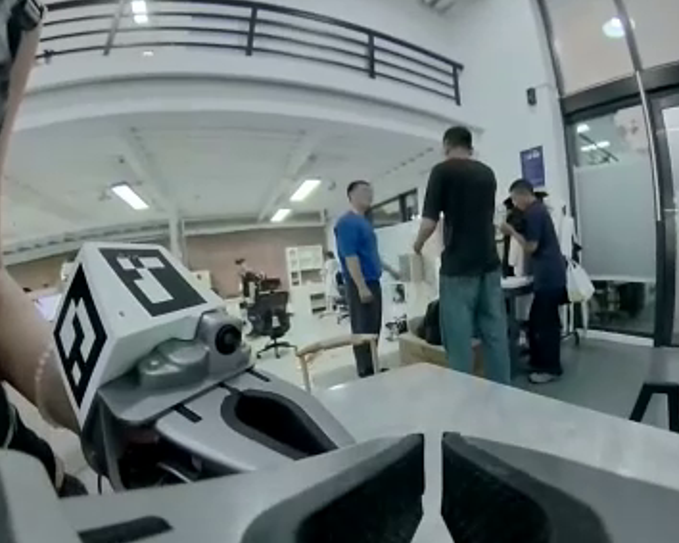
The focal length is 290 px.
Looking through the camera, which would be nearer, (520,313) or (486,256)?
(486,256)

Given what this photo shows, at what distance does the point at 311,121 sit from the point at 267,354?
326.7 cm

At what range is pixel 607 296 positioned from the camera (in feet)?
6.781

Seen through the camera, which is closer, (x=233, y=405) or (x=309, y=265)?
(x=233, y=405)

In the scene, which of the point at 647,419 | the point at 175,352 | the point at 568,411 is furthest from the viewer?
the point at 647,419

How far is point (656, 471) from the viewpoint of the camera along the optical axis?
0.172m

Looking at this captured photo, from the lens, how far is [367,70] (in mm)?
2763

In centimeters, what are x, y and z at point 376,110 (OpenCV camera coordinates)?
(28.4, -155.6, 263.9)

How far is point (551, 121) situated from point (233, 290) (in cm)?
571.7

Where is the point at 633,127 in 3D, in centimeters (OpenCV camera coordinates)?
(256.3, -146.8, 163.2)

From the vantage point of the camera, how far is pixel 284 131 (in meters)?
3.142

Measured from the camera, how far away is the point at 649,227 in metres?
1.615

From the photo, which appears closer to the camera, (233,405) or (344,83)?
(233,405)

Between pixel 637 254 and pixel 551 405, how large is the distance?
2693 mm

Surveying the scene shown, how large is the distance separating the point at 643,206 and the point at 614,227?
1.169 feet

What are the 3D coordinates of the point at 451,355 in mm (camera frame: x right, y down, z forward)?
(592, 463, 1442)

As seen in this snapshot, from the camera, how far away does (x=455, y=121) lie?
2931 millimetres

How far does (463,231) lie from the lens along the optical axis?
1368mm

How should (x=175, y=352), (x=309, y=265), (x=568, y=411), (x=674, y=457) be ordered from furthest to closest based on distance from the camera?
(x=309, y=265) > (x=568, y=411) > (x=674, y=457) > (x=175, y=352)

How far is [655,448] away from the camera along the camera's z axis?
0.205 m

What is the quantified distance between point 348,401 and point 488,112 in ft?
11.867

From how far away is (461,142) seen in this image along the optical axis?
1.417m

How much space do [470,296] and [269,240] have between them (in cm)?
486.3
